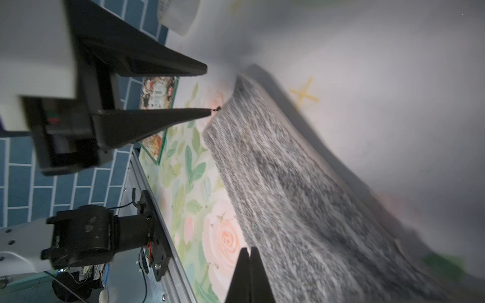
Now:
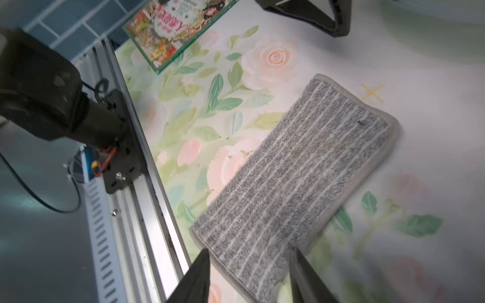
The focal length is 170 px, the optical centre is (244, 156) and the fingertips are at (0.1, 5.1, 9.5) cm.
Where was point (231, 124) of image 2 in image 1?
[204, 191]
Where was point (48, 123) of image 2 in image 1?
[97, 255]
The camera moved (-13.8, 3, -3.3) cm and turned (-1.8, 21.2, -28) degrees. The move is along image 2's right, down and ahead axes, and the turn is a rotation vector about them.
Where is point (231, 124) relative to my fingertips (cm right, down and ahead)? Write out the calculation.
Same point in image 1: (204, 191)
Lens distortion: small
With the camera's turn undone = (204, 191) rotated by (1.8, -21.2, 28) degrees = (117, 148)
Disparity in x = 117 - 231 = -114 px
Pixels from centre = 117 - 244 = -127 px
Depth = (focal length * move right - pixels from centre * move ahead) / disparity = (170 * (-13.8) - (-127) * (-3.3)) / (-114) = (-2346 - 419.1) / (-114) = -2765.1 / (-114) = 24.3 cm
Right of the camera: about -1.9 cm
Down from the camera: about -4.3 cm
Offset = (right, down, depth) - fingertips = (-1.9, -4.3, 24.3) - (0.1, 5.1, 9.5) = (-2.0, -9.4, 14.8) cm
Would closing now pinch that exact spot? no
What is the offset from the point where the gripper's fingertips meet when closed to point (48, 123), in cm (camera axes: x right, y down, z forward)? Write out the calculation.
Same point in image 1: (97, 255)
Lens distortion: small
With the camera's turn undone = (97, 255) rotated by (1.8, -21.2, 28) degrees = (-134, 158)
Disparity in x = -134 - 48 = -182 px
Pixels from centre = -134 - 244 = -378 px
Depth = (focal length * move right - pixels from centre * move ahead) / disparity = (170 * (-13.8) - (-378) * (-3.3)) / (-182) = (-2346 - 1247.4) / (-182) = -3593.4 / (-182) = 19.7 cm
Right of the camera = (x - centre x) * depth / focal length = (48 - 244) * 19.7 / 170 = -22.7 cm
Down from the camera = (y - centre y) * depth / focal length = (123 - 156) * 19.7 / 170 = -3.8 cm
Offset = (right, down, depth) - fingertips = (-22.7, -3.8, 19.7) - (0.1, 5.1, 9.5) = (-22.8, -8.9, 10.2) cm
Would closing now pinch that exact spot? no
